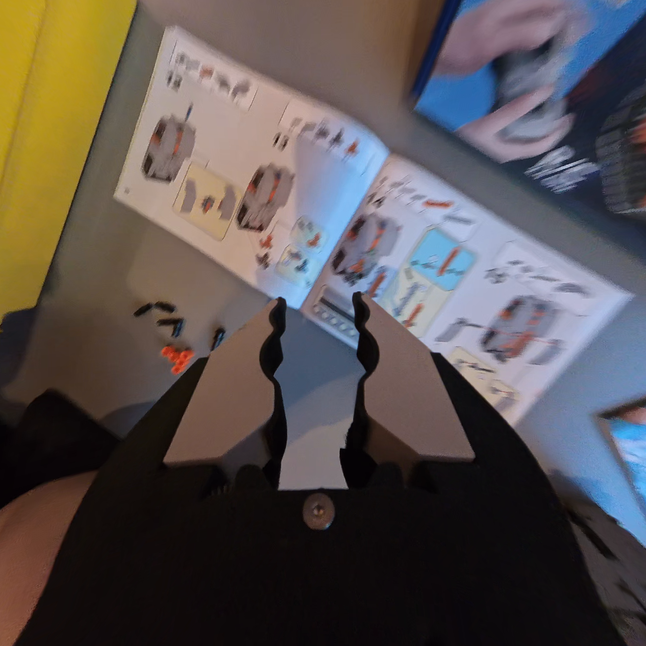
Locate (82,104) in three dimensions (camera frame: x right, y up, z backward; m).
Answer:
(-0.176, 0.159, -0.198)

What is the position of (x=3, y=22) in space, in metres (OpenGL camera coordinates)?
(-0.171, 0.161, -0.145)

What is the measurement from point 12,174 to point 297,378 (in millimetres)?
245

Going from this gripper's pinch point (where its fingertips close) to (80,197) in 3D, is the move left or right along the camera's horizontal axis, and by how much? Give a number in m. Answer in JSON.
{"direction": "left", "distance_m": 0.205}

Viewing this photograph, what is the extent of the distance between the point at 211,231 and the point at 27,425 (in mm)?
262

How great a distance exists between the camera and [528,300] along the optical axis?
0.187 m

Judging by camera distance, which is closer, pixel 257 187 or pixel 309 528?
pixel 309 528

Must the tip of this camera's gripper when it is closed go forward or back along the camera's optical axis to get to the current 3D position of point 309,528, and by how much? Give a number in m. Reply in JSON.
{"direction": "back", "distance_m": 0.104}

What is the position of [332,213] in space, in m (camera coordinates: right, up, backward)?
(0.007, 0.076, -0.188)

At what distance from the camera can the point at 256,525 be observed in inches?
1.90

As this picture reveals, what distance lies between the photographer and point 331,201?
18.4 cm

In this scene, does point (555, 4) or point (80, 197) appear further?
point (80, 197)

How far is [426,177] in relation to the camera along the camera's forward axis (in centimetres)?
17.9

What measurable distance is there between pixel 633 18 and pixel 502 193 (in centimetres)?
9.0

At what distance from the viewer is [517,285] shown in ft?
0.612

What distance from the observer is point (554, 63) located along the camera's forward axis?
11.2 centimetres

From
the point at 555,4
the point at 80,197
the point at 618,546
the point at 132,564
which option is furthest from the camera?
the point at 80,197

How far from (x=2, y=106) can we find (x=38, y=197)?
62mm

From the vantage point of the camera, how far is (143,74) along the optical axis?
203mm

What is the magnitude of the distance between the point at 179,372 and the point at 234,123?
0.203m

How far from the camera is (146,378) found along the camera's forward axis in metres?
0.252

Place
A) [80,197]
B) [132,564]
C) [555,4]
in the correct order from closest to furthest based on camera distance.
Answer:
1. [132,564]
2. [555,4]
3. [80,197]

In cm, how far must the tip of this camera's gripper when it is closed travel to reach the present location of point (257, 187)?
10.5

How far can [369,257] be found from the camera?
193 mm

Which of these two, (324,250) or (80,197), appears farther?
(80,197)

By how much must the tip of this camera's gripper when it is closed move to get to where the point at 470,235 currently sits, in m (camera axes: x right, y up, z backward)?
(0.102, 0.046, -0.030)

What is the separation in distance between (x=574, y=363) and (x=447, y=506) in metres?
0.209
